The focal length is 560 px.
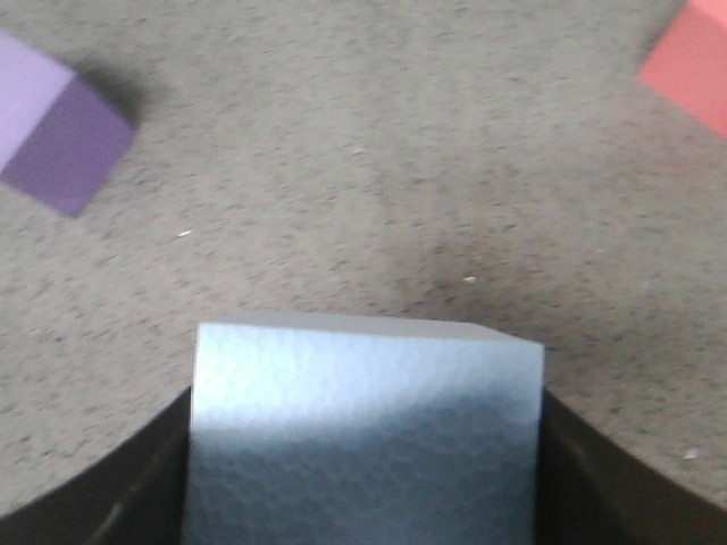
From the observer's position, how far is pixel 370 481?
0.298 ft

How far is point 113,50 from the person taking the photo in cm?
32.5

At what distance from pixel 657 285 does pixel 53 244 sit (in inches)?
12.10

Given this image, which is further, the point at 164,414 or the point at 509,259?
the point at 509,259

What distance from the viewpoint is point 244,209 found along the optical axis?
297mm

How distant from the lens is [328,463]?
91mm

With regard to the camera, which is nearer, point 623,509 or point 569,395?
point 623,509

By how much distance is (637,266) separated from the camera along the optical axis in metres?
0.28

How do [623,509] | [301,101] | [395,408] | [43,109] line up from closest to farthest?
[623,509] < [395,408] < [43,109] < [301,101]

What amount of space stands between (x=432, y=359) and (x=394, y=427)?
0.042 ft

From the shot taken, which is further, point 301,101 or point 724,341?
point 301,101

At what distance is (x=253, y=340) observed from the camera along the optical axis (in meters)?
0.10

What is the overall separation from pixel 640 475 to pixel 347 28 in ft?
0.97

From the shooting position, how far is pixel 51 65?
255mm

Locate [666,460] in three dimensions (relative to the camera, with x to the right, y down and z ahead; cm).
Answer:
(13.7, 9.0, 25.3)

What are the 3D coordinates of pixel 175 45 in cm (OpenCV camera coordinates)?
(-10.6, -12.3, 32.4)

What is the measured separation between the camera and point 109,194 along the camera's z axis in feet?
1.00

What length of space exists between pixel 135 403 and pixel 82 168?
12.1cm

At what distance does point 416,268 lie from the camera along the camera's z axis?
28.2 centimetres

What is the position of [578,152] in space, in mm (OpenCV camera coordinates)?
(113, -55, 292)

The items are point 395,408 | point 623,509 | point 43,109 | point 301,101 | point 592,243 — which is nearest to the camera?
point 623,509

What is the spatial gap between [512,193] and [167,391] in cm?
19.9
